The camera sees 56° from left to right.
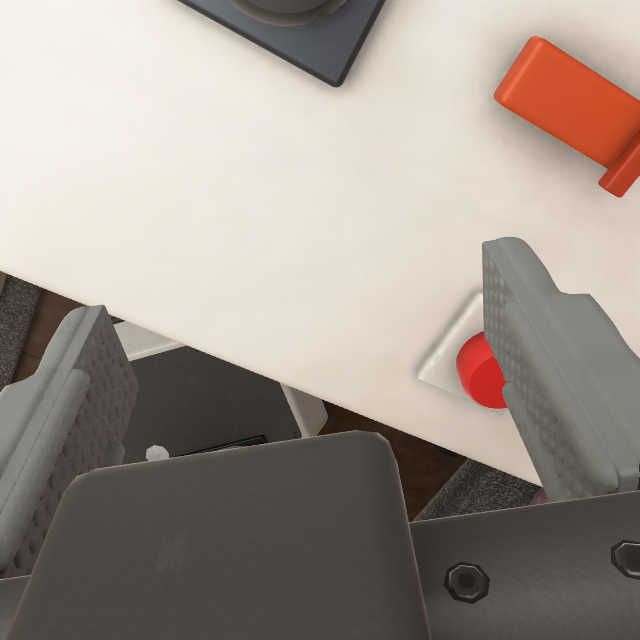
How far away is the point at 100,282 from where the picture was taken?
442mm

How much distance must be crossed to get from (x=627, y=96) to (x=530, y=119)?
55mm

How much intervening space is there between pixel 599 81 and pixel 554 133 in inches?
1.38

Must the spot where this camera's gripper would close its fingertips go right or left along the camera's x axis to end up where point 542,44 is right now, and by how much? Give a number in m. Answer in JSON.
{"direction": "right", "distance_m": 0.127}

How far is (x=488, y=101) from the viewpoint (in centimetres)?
38.2

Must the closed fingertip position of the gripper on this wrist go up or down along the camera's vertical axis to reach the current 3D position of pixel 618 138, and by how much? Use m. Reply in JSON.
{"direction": "up", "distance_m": 0.108}

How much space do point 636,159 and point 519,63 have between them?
9.0cm

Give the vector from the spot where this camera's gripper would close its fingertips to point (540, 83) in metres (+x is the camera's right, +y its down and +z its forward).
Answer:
(0.130, -0.133, 0.184)

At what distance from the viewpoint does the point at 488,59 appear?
0.369 m

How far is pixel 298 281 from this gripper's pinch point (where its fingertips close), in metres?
0.289

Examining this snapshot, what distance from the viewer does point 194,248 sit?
1.410 feet

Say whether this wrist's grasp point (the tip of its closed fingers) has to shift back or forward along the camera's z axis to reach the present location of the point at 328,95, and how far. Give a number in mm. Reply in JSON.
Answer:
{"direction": "forward", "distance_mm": 219}

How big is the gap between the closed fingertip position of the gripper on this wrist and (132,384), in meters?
0.048

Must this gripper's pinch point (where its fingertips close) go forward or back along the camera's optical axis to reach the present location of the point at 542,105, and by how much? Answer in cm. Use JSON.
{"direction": "forward", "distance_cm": 19.1}

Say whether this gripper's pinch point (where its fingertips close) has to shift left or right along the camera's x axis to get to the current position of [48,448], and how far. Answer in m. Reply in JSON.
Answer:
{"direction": "left", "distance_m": 0.045}

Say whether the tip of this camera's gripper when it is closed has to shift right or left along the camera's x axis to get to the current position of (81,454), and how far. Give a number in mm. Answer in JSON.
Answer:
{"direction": "left", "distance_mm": 45}

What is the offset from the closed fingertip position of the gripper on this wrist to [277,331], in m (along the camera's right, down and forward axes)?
(-0.028, 0.009, 0.310)

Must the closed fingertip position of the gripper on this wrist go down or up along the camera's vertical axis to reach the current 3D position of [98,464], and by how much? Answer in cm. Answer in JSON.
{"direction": "down", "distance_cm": 3.3}

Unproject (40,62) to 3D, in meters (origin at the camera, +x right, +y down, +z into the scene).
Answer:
(-0.168, -0.155, 0.363)

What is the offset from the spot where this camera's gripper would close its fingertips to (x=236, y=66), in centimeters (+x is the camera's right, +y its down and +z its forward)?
(-4.5, -15.3, 20.9)
